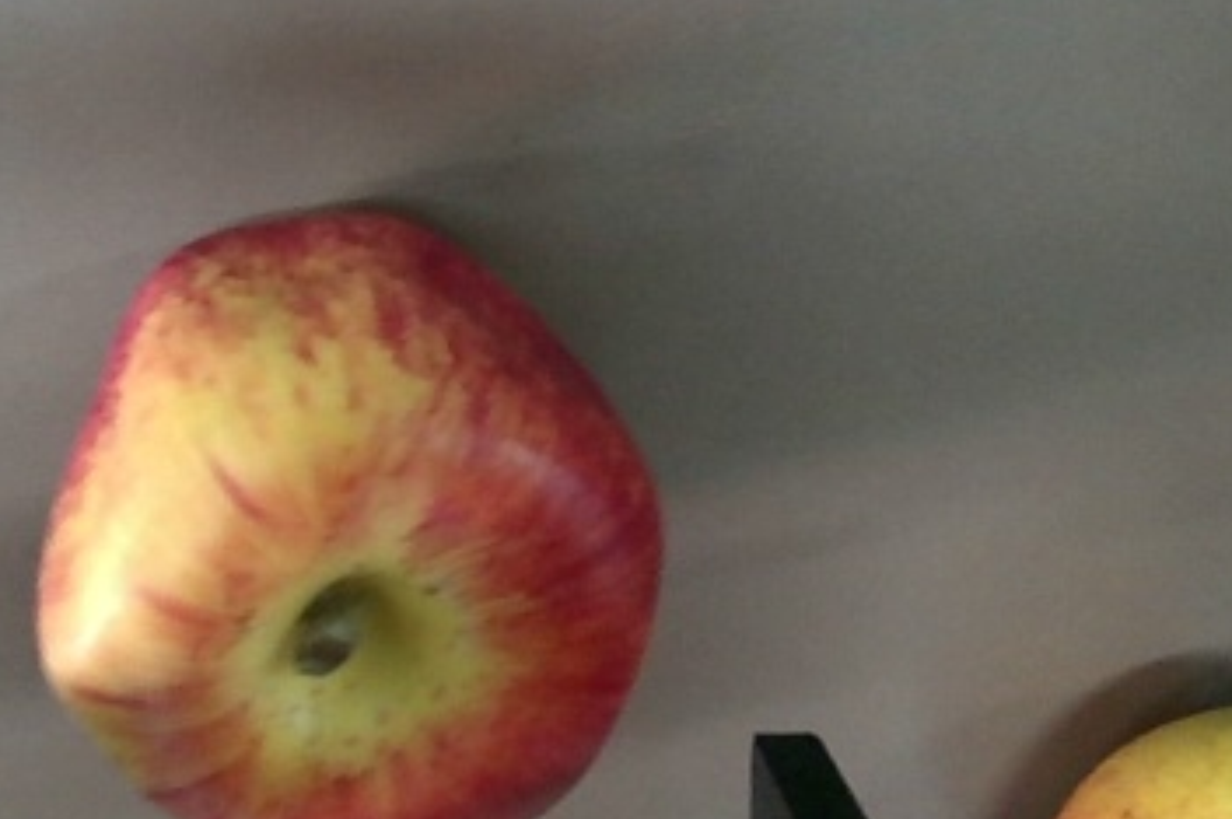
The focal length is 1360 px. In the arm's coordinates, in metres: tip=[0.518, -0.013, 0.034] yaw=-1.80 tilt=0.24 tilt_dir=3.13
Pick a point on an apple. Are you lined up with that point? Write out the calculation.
Apple: at (351, 565)
Where the gripper would land: (359, 769)
Error right in the image ≈ 0.000 m
Error up in the image ≈ 0.038 m
Image right, in the arm's axes = (cos(yaw), sin(yaw)) = (cos(-1.80), sin(-1.80)) = (-0.227, -0.974)
Image up, in the arm's axes = (-sin(yaw), cos(yaw)) = (0.974, -0.227)
Move = error right × image right + error up × image up = 0.000 × (-0.227, -0.974) + 0.038 × (0.974, -0.227) = (0.037, -0.009) m
Target = tip + move = (0.518, -0.013) + (0.037, -0.009) = (0.555, -0.022) m
Distance to move = √(0.037² + (-0.009)²) = 0.038 m
Lined up (within 0.02 m)? 0.038 ≥ 0.02, so no
